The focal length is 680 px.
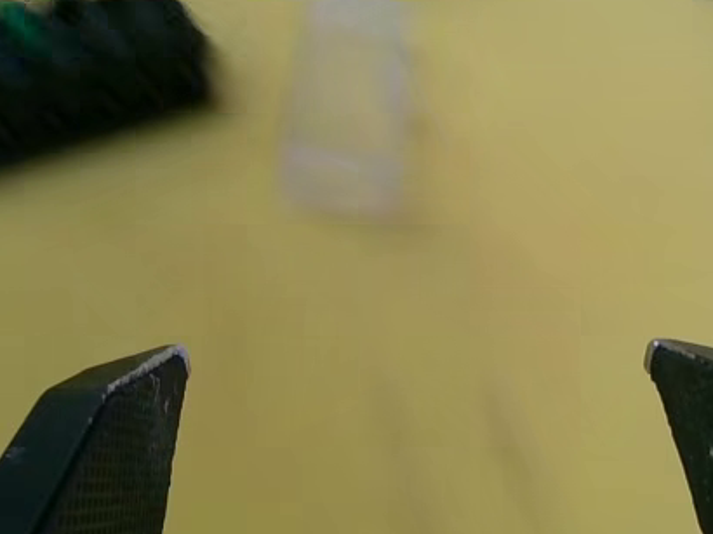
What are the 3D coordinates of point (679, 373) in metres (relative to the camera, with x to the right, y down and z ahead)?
(0.045, 0.015, 0.095)

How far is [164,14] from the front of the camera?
0.778 ft

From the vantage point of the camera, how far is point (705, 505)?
0.09 m

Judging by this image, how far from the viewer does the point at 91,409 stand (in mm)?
70

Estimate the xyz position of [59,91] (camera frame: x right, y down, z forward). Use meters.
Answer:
(-0.093, -0.055, 0.217)

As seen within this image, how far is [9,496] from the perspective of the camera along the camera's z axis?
0.06 metres

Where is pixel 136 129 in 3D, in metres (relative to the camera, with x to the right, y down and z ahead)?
(-0.076, -0.047, 0.240)

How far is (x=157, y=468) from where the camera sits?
0.09 metres

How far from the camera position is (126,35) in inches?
8.93

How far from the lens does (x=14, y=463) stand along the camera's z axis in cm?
6.3

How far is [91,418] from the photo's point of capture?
0.227 feet

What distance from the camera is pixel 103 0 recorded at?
0.23 meters
